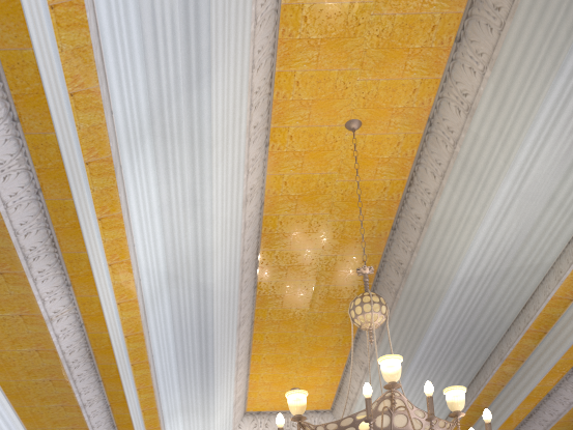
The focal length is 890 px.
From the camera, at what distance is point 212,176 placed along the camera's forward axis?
487 centimetres

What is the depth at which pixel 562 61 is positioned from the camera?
14.3 feet

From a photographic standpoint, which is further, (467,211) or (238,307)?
(238,307)

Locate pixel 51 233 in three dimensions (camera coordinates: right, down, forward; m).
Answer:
(-1.09, 0.08, 4.17)

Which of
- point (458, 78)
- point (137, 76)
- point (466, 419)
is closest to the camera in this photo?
point (137, 76)

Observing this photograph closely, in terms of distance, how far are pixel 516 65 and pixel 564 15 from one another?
1.35 ft

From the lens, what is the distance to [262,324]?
744 centimetres

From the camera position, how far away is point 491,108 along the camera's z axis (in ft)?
16.1

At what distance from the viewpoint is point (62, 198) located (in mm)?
3963

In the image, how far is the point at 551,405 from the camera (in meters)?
6.34

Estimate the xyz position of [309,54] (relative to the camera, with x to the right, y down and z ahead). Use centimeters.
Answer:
(10, -78, 491)

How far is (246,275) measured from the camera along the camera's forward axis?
6.45m

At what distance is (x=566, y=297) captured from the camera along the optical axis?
549cm

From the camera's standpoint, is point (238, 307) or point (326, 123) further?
point (238, 307)

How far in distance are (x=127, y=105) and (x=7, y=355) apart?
1.76 m

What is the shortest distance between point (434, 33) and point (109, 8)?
71.9 inches

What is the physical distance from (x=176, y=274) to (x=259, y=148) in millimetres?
930

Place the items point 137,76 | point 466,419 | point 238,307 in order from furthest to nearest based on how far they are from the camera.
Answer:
point 466,419
point 238,307
point 137,76

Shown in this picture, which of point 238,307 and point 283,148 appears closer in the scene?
point 283,148

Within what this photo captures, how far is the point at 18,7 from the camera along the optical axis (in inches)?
121

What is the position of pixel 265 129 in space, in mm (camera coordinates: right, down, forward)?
(-124, -459, 5307)

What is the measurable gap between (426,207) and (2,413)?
2894 millimetres

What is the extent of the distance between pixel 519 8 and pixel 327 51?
948mm
